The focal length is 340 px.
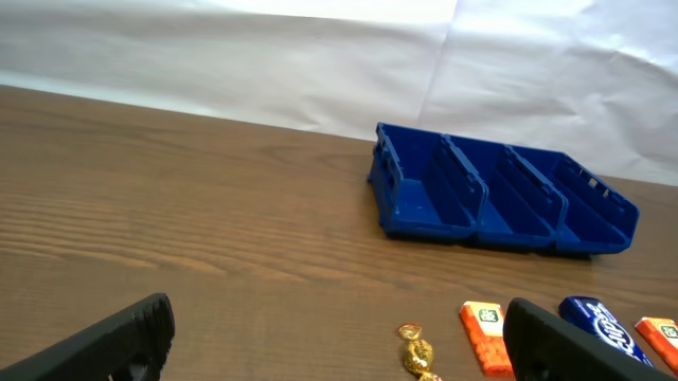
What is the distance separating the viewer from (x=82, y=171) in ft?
1.286

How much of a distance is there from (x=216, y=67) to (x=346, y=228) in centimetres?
34.0

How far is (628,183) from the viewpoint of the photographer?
0.685m

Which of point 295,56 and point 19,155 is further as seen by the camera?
point 295,56

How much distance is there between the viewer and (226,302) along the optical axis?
0.932 ft

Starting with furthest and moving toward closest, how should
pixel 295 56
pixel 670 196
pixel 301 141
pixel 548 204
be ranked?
pixel 670 196 → pixel 301 141 → pixel 295 56 → pixel 548 204

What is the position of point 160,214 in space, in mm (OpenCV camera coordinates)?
(-179, 24, 359)

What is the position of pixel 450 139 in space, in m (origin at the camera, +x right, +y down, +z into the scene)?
(0.170, -0.075, 0.489)

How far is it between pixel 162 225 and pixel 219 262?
78 millimetres

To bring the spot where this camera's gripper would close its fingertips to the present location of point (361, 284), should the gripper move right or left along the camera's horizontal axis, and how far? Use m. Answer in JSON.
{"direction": "right", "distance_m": 0.029}

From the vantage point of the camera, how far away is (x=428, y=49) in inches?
20.63

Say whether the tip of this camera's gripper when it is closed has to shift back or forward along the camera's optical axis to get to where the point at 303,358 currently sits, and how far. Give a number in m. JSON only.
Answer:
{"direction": "forward", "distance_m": 0.160}

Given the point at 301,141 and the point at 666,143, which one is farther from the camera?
the point at 666,143

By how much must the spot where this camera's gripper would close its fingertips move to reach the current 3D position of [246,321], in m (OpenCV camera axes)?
(-0.068, 0.068, 0.177)

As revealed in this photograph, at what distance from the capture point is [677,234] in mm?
550

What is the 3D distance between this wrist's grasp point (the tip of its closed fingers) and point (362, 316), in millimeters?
216

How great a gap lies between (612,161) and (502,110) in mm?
261

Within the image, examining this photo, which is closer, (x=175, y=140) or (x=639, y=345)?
(x=639, y=345)

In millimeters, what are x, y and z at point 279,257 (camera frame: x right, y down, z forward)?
(-52, 65, 339)

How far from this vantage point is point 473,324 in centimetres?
30.8

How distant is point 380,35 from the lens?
0.512 metres

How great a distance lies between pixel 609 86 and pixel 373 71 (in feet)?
1.303

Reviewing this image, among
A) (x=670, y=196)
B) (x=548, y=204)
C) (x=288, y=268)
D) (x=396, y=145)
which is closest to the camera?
(x=288, y=268)

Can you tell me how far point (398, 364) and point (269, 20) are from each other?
1.560ft

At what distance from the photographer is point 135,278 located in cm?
28.6

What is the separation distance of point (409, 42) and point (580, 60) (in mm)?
279

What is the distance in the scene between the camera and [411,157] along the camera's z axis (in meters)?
0.488
